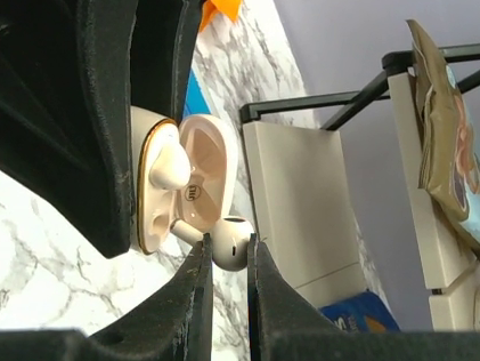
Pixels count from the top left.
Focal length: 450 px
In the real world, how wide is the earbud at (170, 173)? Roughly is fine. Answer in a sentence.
Side to side, the width of the earbud at (170, 173) is about 12 millimetres.
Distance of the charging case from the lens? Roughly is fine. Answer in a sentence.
Along the camera's viewing axis, the charging case is 153 millimetres out.
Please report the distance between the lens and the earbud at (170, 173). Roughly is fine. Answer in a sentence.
The distance between the lens and the earbud at (170, 173) is 142 millimetres.
